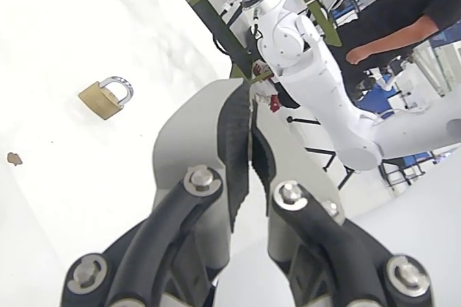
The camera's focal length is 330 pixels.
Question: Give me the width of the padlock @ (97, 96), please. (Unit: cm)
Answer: 4.4

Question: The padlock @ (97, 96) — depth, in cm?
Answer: 39.2

